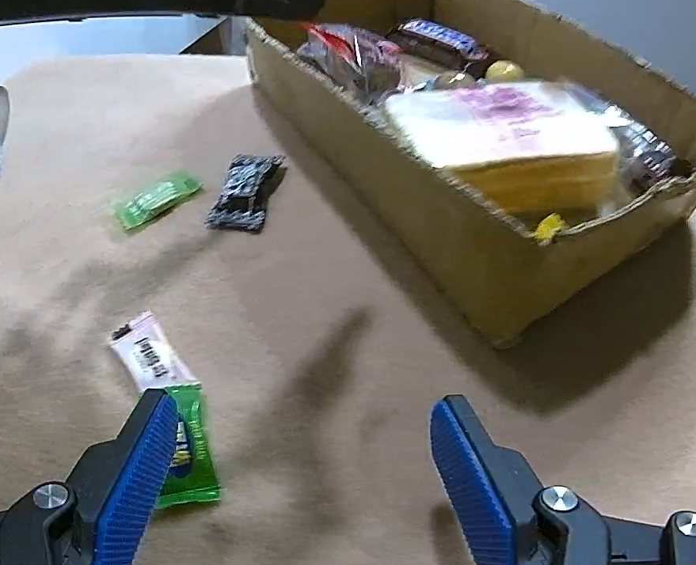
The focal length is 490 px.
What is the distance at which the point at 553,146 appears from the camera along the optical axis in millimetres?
190

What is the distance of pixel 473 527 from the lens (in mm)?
87

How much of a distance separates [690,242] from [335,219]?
0.192 metres

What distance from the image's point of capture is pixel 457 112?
21.6 centimetres

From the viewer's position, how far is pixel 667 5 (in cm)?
47.1

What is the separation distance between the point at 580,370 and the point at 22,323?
24.6 centimetres

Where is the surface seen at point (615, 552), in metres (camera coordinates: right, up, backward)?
(0.049, -0.048, -0.068)

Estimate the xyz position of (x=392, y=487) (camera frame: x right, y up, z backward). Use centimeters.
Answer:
(1.6, -6.8, -15.2)

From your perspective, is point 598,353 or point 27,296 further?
point 27,296

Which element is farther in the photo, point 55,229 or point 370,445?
point 55,229

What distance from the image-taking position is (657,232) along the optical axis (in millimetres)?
192

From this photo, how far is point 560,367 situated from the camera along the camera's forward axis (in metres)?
0.178

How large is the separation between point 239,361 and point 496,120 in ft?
0.499

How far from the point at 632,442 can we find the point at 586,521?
109mm

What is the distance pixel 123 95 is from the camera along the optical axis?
321 millimetres

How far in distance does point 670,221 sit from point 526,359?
102 millimetres

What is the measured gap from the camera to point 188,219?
0.233 metres

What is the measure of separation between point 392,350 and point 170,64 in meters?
0.301

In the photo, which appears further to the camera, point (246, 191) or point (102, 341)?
point (246, 191)

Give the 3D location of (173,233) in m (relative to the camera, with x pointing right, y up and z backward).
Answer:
(-0.085, 0.024, -0.227)

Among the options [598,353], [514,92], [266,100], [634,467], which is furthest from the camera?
[266,100]

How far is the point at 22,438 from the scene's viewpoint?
0.157m

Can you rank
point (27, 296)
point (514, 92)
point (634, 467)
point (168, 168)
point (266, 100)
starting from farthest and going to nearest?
1. point (266, 100)
2. point (168, 168)
3. point (514, 92)
4. point (27, 296)
5. point (634, 467)
